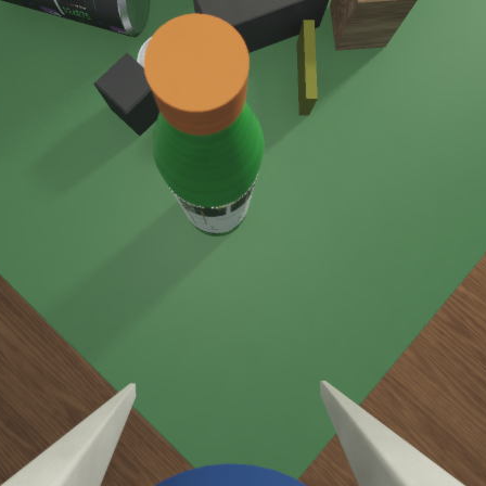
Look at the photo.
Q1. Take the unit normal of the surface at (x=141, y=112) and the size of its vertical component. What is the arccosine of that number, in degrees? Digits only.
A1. 90

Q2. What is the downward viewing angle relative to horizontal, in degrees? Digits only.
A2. 82

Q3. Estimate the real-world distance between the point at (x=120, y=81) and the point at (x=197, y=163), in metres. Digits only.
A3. 0.158

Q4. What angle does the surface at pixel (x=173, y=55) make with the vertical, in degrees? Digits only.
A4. 90

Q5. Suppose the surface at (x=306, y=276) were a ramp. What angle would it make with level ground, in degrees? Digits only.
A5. 0

